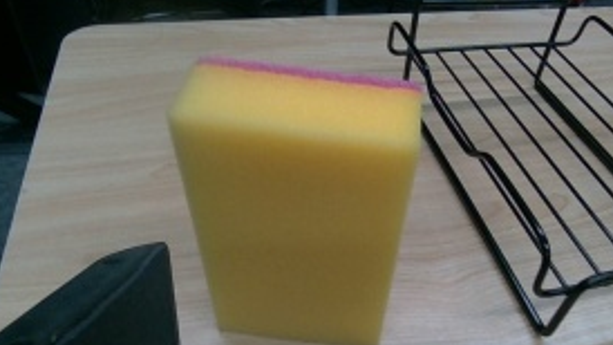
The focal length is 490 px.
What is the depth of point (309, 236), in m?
0.16
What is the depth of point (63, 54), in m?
0.34
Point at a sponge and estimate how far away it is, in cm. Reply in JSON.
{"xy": [296, 140], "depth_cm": 13.1}
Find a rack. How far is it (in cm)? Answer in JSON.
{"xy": [580, 193], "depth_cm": 28.7}
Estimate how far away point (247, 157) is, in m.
0.14
